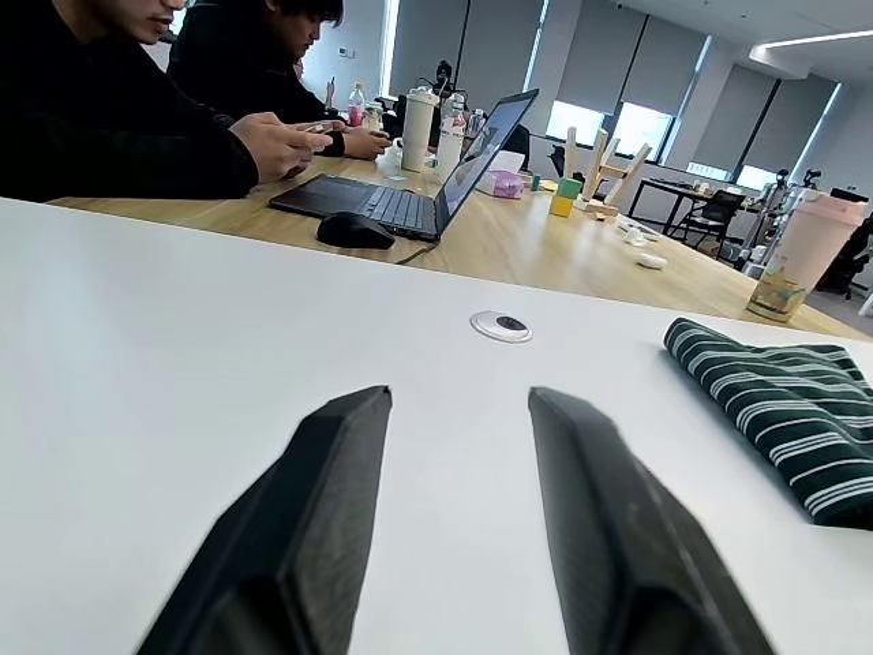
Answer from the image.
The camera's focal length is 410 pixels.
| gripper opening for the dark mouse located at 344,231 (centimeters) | 4 |
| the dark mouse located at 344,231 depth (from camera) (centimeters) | 49 |
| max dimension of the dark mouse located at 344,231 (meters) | 0.08 |
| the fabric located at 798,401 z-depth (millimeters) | 279 |
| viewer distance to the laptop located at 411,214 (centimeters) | 64 |
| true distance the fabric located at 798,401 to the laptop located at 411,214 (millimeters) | 524 |
